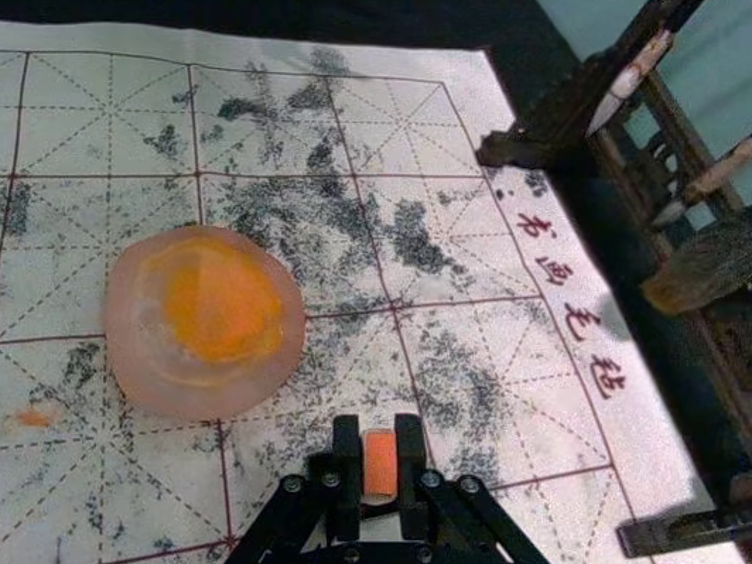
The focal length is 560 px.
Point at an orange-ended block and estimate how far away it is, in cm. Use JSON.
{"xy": [379, 444], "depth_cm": 15.5}
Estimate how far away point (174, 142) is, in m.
0.343
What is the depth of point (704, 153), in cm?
28.4
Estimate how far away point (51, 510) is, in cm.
22.1
